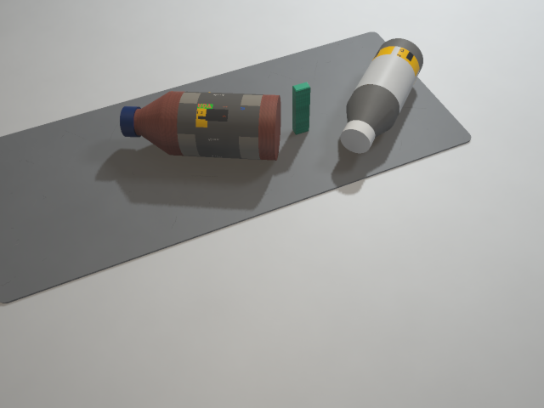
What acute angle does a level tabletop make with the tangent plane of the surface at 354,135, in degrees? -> 90 degrees
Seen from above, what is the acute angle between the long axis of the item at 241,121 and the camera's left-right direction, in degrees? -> 6 degrees
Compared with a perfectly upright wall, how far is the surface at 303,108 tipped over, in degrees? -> 0 degrees
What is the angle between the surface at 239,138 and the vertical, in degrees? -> 25 degrees
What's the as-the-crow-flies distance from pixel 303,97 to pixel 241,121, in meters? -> 0.07 metres
